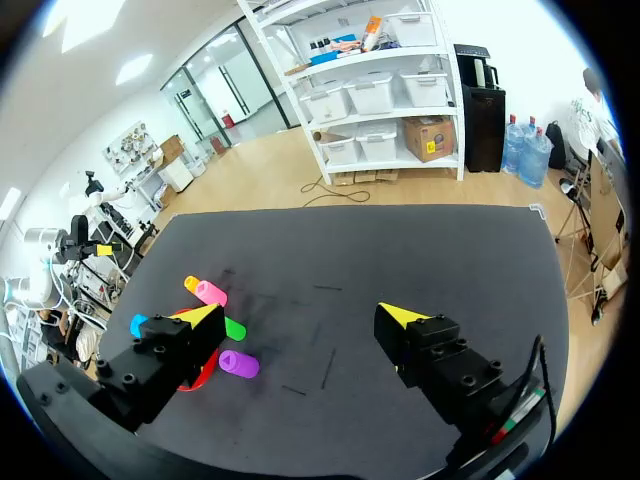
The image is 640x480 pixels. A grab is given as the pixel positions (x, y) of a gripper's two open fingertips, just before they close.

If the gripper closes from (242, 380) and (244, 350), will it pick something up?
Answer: Yes

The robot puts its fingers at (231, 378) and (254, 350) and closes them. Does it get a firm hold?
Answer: Yes

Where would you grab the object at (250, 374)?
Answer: [[238, 381], [246, 347]]

